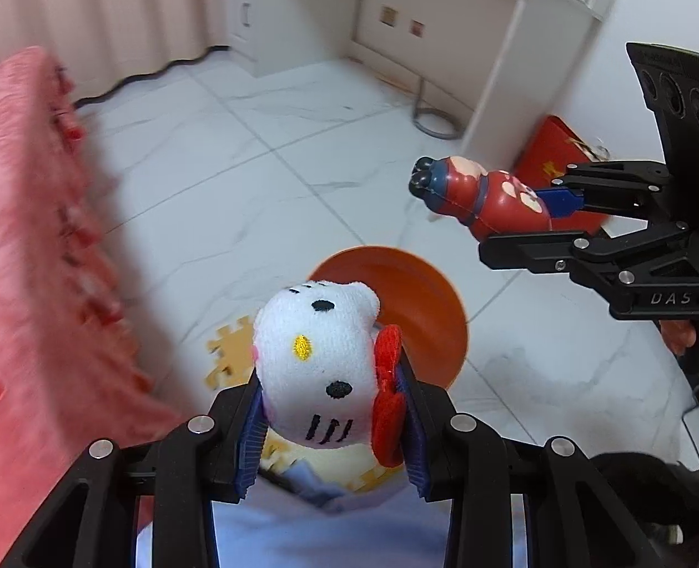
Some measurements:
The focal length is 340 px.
extra camera distance the surface at [357, 71] compared to the surface at [94, 297] - 0.989 metres
sensor-to-white tiled floor @ [232, 147] distance - 1.023 metres
range the white tiled floor @ [232, 147] to the white desk @ [442, 10] - 1.003 metres
depth of the white desk @ [442, 10] - 1.006 metres
the surface at [220, 9] range from camera - 1.137 metres
deeper of the surface at [412, 548] and the surface at [224, 59] - the surface at [224, 59]
camera depth of the surface at [387, 494] - 0.410 metres
direct distance the surface at [387, 494]–the surface at [224, 59] - 1.852 metres
